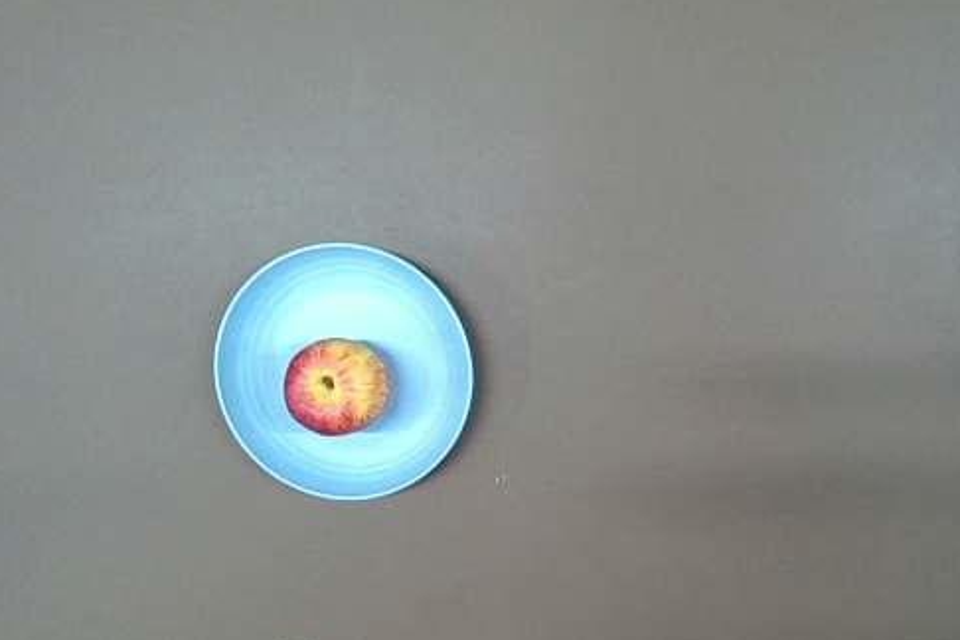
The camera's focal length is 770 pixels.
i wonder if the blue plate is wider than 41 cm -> No.
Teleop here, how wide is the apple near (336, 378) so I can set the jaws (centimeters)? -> Around 7.4 cm across.
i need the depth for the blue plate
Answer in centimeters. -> I'd estimate 59.5 cm.
